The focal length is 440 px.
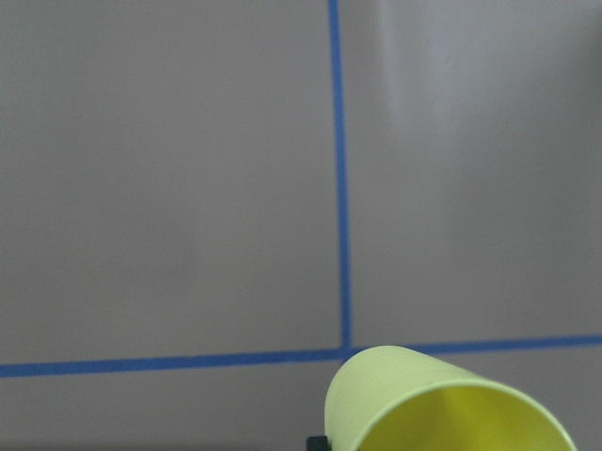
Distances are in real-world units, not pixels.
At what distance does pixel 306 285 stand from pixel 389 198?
110mm

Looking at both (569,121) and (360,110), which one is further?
(569,121)

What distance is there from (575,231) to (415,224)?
0.161m

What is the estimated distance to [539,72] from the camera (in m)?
0.442

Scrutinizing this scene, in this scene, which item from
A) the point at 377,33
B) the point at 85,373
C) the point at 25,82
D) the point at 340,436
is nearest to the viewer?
the point at 340,436

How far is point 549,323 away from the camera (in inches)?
15.67

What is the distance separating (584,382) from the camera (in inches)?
15.49

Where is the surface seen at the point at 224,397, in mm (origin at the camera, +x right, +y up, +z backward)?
(-61, -136, -349)

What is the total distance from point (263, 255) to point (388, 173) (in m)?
0.136

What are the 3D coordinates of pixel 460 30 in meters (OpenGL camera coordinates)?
(0.159, 0.198, -0.436)

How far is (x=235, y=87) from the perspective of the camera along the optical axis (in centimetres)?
39.4

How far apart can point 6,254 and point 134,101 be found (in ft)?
0.530

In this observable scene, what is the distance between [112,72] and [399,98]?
0.260m

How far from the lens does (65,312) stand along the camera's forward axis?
0.343 meters

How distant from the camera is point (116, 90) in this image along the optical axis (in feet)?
1.243

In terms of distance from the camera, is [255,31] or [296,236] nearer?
[296,236]

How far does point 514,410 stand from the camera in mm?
162

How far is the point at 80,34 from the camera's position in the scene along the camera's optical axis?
0.382 m

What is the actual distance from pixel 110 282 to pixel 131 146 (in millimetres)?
116

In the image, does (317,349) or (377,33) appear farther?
(377,33)

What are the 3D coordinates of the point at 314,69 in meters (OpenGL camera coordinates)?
(0.012, 0.148, -0.408)

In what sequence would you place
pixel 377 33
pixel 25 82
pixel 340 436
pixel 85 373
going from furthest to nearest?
1. pixel 377 33
2. pixel 25 82
3. pixel 85 373
4. pixel 340 436

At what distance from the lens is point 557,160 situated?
42.8 cm
